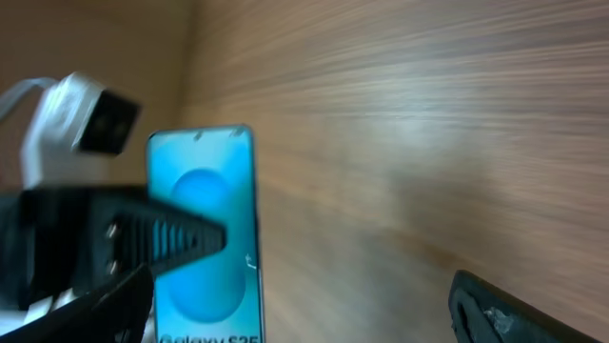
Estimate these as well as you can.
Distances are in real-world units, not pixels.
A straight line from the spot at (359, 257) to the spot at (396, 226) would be 0.05 m long.
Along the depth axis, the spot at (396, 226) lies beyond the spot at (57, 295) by 0.09 m.
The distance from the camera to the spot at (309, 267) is 0.33 m.
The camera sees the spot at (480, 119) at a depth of 0.21 m.
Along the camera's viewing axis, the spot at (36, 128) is 0.17 m out.
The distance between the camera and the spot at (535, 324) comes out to 0.06 m.
